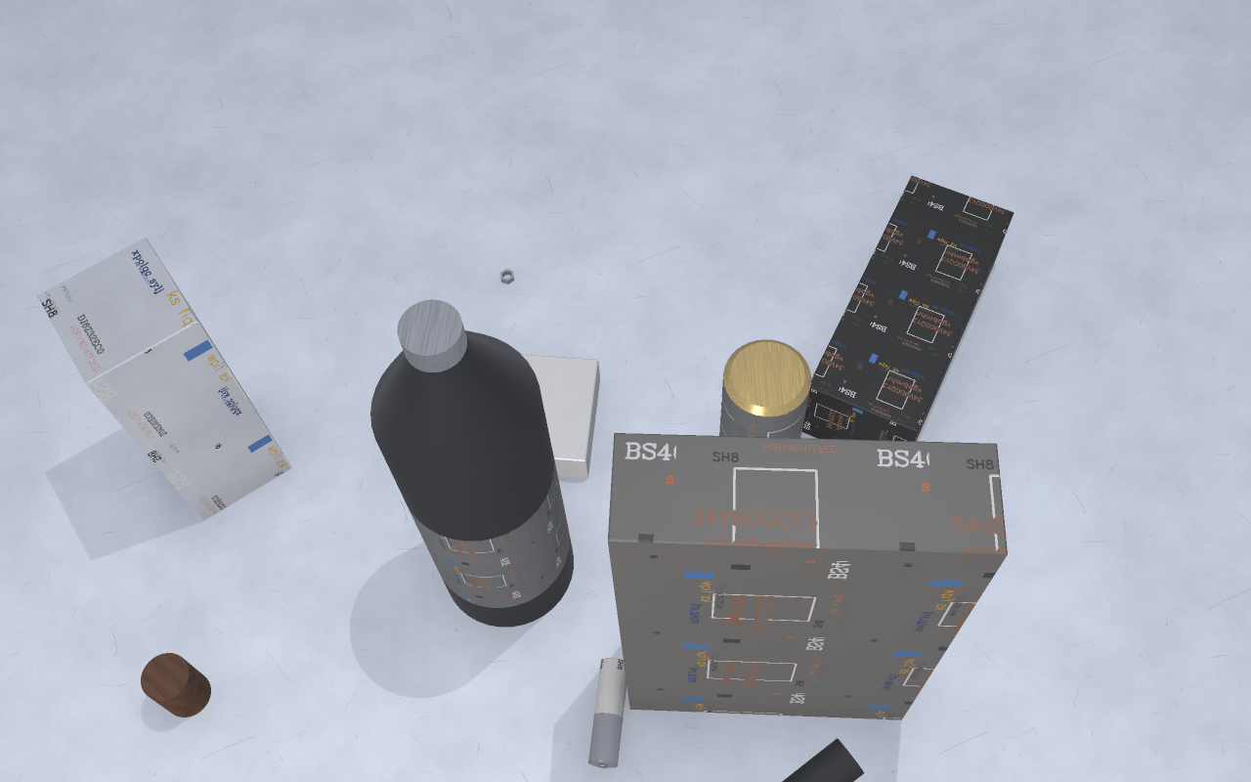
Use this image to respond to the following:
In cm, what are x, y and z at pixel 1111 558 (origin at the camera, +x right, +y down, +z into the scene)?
(32.2, 11.1, 84.9)

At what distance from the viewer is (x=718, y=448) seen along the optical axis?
1.878ft

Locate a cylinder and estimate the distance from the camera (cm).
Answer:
(175,685), 78.8 cm

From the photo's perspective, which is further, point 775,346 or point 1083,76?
point 1083,76

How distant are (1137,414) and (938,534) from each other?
41.6 cm

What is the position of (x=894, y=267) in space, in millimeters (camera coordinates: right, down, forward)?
(186, -85, 882)

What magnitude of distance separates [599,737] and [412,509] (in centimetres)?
20.0

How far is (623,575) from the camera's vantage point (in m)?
0.59

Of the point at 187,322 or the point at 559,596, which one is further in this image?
the point at 559,596

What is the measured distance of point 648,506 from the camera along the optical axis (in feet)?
1.84

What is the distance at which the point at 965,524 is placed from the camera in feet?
1.81

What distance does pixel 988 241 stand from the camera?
0.89m

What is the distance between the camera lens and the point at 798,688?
0.75 metres

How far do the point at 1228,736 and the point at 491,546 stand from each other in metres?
0.47

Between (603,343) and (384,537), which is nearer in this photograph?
(384,537)

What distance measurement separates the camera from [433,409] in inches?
24.06

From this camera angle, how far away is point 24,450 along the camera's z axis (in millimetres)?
916

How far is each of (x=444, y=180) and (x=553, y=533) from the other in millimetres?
372
